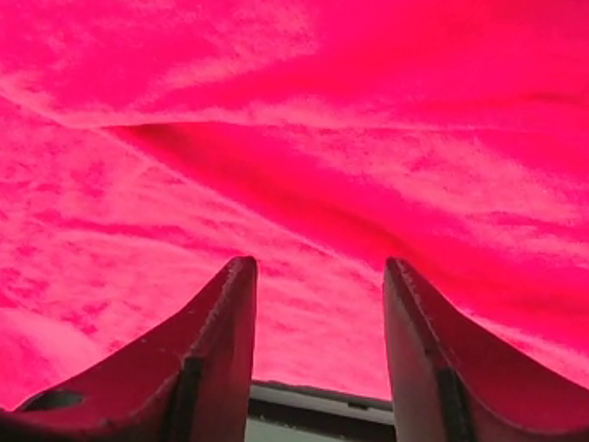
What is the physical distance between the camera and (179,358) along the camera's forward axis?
0.303 feet

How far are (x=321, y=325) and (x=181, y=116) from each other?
0.360 feet

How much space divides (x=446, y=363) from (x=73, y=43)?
0.623 feet

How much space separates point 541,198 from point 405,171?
41mm

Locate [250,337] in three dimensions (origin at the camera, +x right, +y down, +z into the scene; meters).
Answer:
(-0.009, 0.023, 0.138)

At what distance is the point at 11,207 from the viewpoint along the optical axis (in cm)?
34.2

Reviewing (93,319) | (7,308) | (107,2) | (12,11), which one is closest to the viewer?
(107,2)

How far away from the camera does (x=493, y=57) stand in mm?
161

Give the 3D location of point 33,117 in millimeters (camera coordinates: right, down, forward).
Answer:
(-107, -43, 280)

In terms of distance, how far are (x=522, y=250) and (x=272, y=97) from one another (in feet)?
0.290

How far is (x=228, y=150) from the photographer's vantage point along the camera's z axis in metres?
0.229

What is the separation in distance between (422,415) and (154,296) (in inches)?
10.03

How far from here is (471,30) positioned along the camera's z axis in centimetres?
16.0

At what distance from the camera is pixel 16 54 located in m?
0.247

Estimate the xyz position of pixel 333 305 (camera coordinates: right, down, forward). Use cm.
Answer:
(1.5, 3.3, 26.6)

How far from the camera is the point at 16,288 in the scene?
0.403 meters

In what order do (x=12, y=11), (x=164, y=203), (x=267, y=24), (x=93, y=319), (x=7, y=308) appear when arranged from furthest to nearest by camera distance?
(x=7, y=308) > (x=93, y=319) > (x=164, y=203) > (x=12, y=11) > (x=267, y=24)

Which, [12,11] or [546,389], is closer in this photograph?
[546,389]

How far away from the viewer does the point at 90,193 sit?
0.975ft

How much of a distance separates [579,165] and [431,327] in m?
0.094

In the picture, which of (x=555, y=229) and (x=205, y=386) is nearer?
(x=205, y=386)

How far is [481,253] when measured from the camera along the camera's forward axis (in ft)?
0.687

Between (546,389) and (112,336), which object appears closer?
(546,389)
